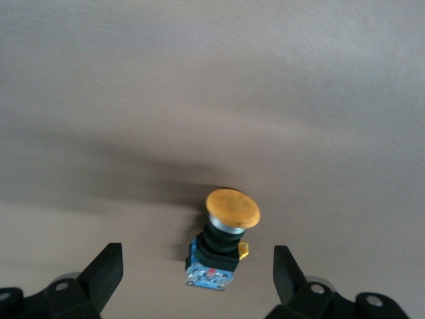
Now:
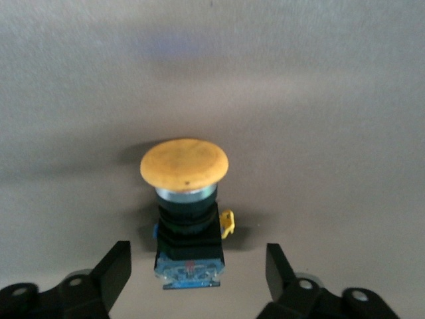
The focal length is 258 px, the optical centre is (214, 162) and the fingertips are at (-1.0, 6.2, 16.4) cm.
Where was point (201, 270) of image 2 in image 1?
[217, 277]
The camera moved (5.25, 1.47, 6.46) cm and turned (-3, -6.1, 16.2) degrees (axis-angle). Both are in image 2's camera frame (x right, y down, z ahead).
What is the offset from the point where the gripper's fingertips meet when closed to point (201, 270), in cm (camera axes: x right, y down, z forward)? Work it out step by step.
Match in image 1: (217, 277)
Lens distortion: small
With the camera's turn undone = (217, 277) rotated by (3, 6.1, -16.2) degrees = (274, 254)
Disparity in x = 274 − 201 = 73 px
Pixels from centre = 274 − 214 = 60 px
Depth = (focal length × move right − pixels from centre × move ahead) / disparity = (258 × 5.25 − 60 × 6.46) / 73 = (1354.5 − 387.6) / 73 = 966.9 / 73 = 13.2 cm
Right of the camera = (x − centre x) × depth / focal length = (201 − 214) × 13.2 / 258 = -0.7 cm
Down from the camera = (y − centre y) × depth / focal length = (270 − 162) × 13.2 / 258 = 5.5 cm
Offset = (right, down, depth) − fingertips = (-0.7, 5.5, 13.2) − (-1.0, 6.2, 16.4) = (0.3, -0.7, -3.2) cm
Would closing now pinch that exact spot? maybe
